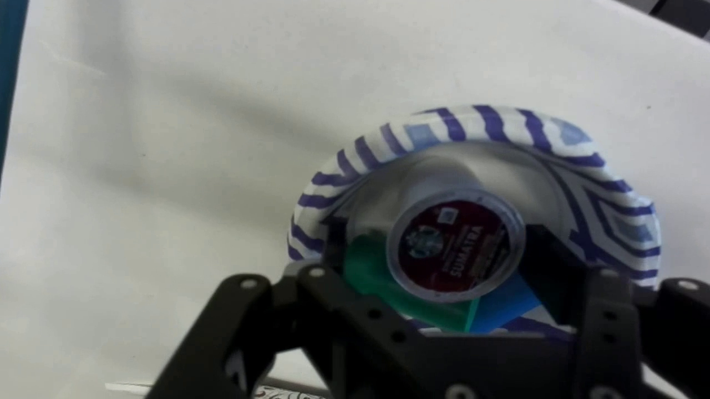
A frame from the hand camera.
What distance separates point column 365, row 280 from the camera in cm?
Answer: around 18.4 cm
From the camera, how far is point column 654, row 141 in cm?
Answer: around 16.6 cm
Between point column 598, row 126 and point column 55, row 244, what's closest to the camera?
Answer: point column 598, row 126
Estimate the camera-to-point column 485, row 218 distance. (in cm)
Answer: around 14.3 cm
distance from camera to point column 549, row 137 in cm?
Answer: around 13.3 cm
